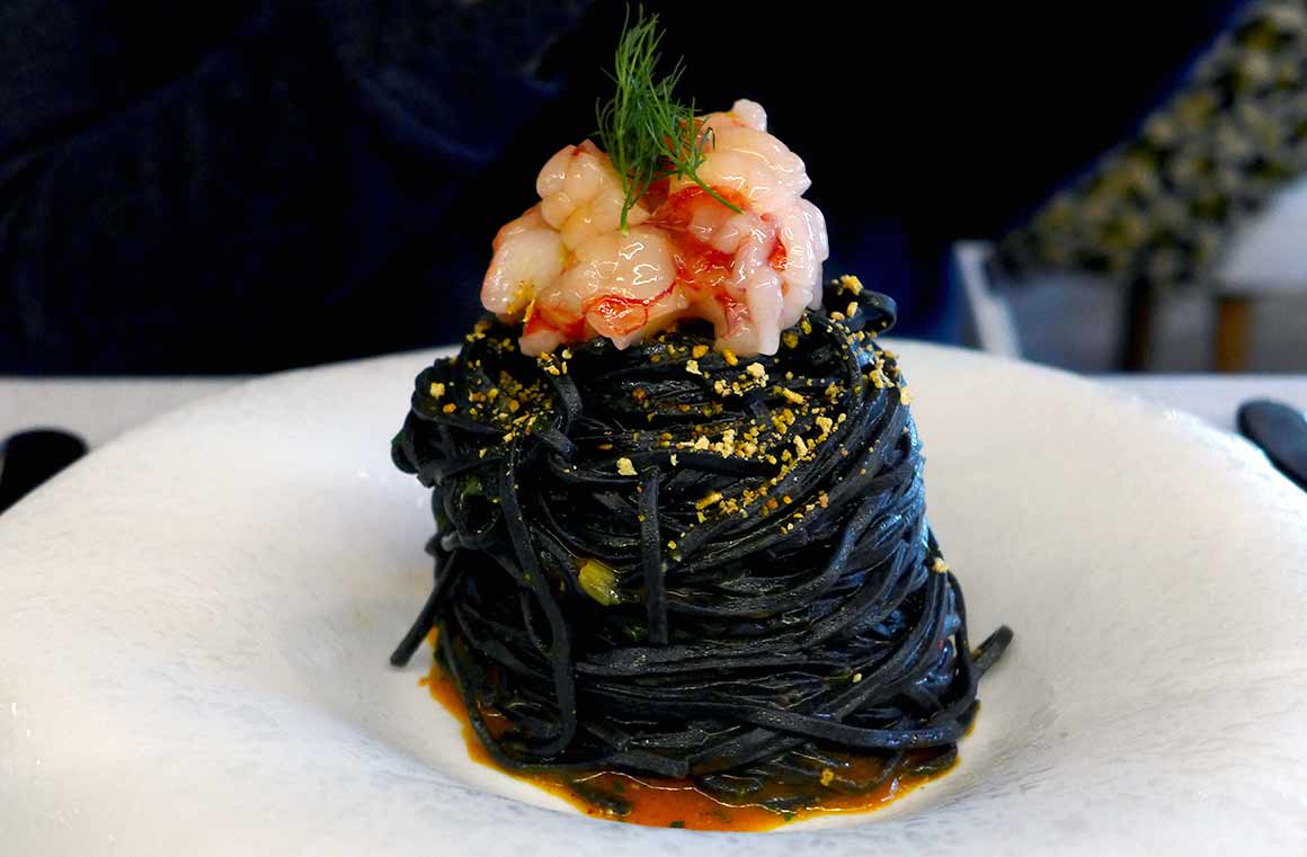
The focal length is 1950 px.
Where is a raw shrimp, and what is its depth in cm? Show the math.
Location: (664, 247)
Endpoints: (487, 278), (821, 219)
Apparent size = sqrt((821 - 487)^2 + (278 - 219)^2) = 339 px
True size ≈ 4.6 cm
Depth = focal length * true size / apparent size = 1950 * 4.6 / 339 = 26.5 cm
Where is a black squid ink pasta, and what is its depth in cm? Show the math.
Location: (691, 560)
Endpoints: (392, 449), (994, 659)
Apparent size = sqrt((994 - 392)^2 + (659 - 449)^2) = 638 px
True size ≈ 8.9 cm
Depth = focal length * true size / apparent size = 1950 * 8.9 / 638 = 27.2 cm
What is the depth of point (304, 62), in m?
0.389
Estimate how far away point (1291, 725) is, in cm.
23.7
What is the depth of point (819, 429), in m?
0.270
